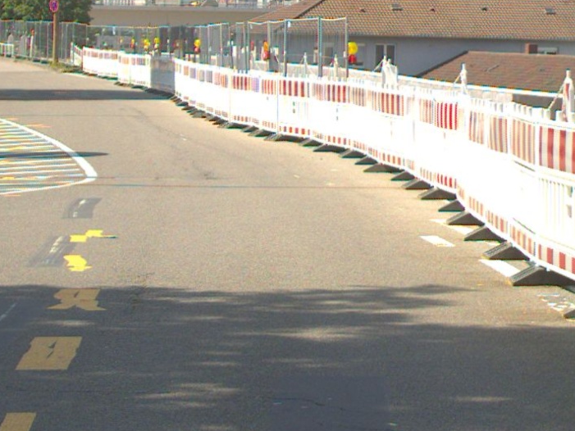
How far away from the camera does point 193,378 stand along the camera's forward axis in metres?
13.2

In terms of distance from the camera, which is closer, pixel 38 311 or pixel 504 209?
pixel 38 311

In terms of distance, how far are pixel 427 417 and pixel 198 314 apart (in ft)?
15.2

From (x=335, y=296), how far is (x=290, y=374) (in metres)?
4.12

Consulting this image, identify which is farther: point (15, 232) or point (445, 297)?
point (15, 232)

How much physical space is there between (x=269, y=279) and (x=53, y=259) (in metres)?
2.27

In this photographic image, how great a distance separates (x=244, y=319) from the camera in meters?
15.8

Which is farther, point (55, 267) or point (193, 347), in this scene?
point (55, 267)

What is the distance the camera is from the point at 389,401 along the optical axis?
12.3m

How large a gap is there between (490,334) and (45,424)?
409 centimetres

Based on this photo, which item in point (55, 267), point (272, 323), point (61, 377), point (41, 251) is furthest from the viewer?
point (41, 251)

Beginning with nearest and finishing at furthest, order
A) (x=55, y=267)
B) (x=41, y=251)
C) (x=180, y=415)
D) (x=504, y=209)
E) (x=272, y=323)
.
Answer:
(x=180, y=415) → (x=272, y=323) → (x=55, y=267) → (x=41, y=251) → (x=504, y=209)

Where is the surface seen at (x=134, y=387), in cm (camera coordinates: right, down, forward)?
(-69, 77, 1275)

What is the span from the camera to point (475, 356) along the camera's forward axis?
1409 cm

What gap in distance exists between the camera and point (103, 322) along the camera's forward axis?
1562 cm

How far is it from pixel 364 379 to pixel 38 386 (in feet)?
5.01

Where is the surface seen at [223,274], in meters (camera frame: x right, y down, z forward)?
(-0.43, 0.39, 18.89)

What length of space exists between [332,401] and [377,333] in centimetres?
284

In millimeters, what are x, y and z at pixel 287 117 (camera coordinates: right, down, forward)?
(6, -1669, 48156)

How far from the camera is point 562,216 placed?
1746cm

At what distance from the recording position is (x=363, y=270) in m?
19.4

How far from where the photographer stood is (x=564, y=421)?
458 inches

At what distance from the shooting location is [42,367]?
1340 centimetres
